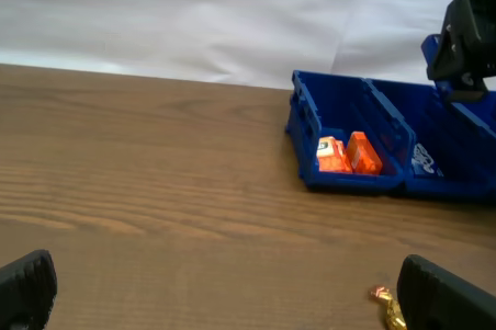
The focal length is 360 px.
**Should the TCP slide left or right to align with the orange boxes at (348, 155)?**
To line up with the orange boxes at (348, 155), the gripper must shift right.

**How much more must the gripper move forward for its fingers to be level with the tray at (470, 155)? [inches]**
The along-axis distance from the fingertips to the tray at (470, 155) works out to 11.7 inches.

**How far does the hand need to go straight ahead to be even with the orange boxes at (348, 155)? [inches]**
The approach depth from the fingertips to the orange boxes at (348, 155) is about 12.2 inches.

**How far left/right must the TCP travel to sit in line with the tray at (470, 155)? [inches]**
The side-to-side move that centers the gripper on the tray at (470, 155) is 10.4 inches right.

